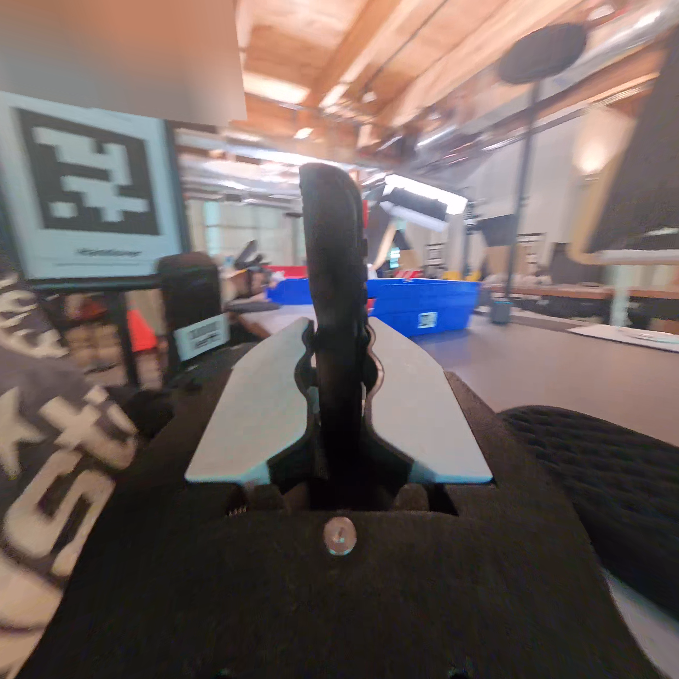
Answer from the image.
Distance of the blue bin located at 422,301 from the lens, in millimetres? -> I'd estimate 539 millimetres.
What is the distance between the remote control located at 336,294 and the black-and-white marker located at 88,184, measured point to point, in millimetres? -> It's about 542 millimetres.
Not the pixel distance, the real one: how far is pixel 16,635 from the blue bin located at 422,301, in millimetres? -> Just about 546 millimetres.
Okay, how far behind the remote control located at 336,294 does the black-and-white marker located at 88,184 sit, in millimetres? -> Something like 326 millimetres.
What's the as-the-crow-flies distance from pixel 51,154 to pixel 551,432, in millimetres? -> 669 millimetres
